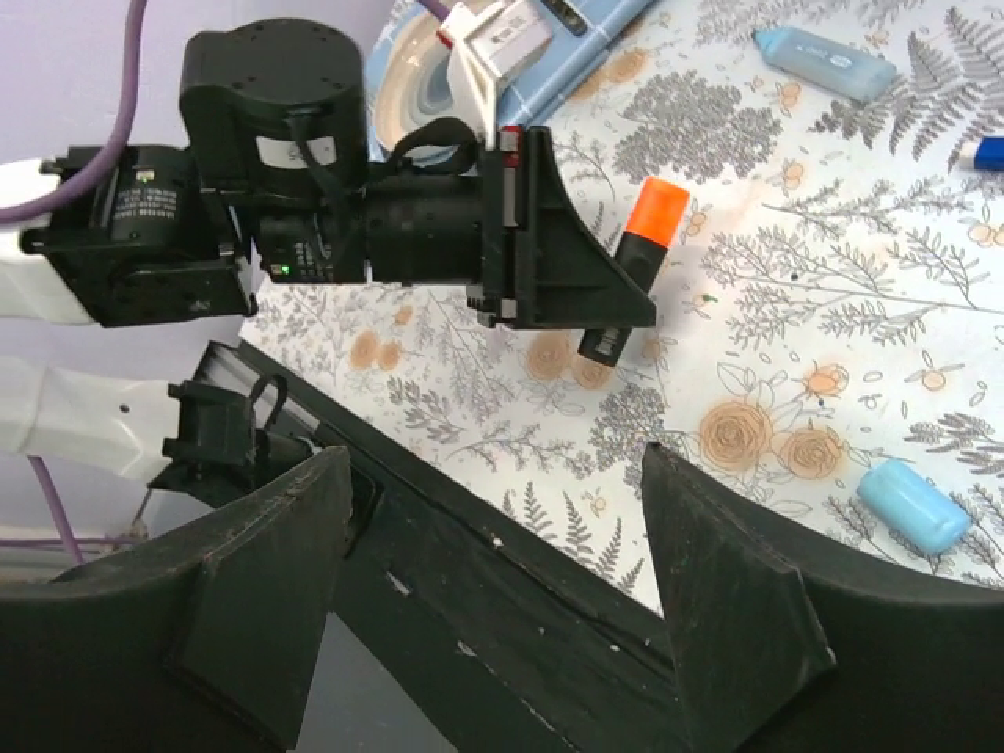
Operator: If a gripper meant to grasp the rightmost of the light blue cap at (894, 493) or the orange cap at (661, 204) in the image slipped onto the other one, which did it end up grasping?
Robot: The orange cap
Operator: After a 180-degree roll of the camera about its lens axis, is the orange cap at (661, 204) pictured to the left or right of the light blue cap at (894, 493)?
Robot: Right
